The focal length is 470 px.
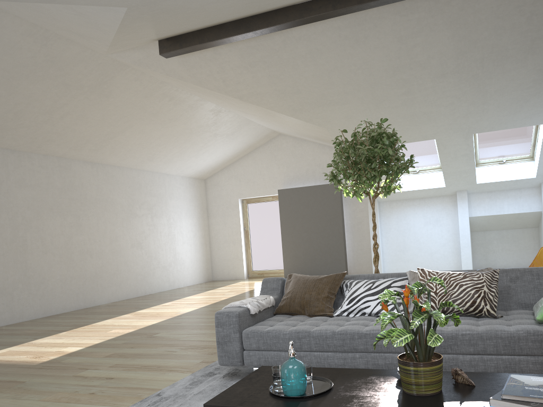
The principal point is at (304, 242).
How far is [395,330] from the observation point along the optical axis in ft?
6.66

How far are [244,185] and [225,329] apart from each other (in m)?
9.40

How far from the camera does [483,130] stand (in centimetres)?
753

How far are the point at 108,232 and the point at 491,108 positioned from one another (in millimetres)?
7339

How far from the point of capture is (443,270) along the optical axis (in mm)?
9939

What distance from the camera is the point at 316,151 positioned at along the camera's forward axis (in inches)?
461

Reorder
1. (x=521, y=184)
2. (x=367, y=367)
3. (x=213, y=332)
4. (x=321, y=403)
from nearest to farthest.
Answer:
(x=321, y=403)
(x=367, y=367)
(x=213, y=332)
(x=521, y=184)

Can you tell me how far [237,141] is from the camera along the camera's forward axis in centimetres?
1125

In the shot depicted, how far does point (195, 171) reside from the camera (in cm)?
1198

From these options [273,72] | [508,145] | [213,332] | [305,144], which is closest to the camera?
[213,332]

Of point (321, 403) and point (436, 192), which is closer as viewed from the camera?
point (321, 403)

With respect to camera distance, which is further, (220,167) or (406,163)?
(220,167)

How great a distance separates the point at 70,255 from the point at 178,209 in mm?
3481

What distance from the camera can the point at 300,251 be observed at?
1162 cm

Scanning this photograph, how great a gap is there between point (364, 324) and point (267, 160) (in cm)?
948

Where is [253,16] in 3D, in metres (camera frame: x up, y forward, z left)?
(2.66, 5.52, 0.60)

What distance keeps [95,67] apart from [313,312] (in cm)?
511

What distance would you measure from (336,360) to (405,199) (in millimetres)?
7534

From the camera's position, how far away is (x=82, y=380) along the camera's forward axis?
3808 millimetres

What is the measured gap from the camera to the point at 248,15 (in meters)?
5.39

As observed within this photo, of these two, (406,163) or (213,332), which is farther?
(213,332)

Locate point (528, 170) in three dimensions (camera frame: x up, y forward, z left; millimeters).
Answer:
(1361, 8939, -4271)

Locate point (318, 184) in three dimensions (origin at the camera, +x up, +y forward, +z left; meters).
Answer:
(1.44, 11.73, -0.37)
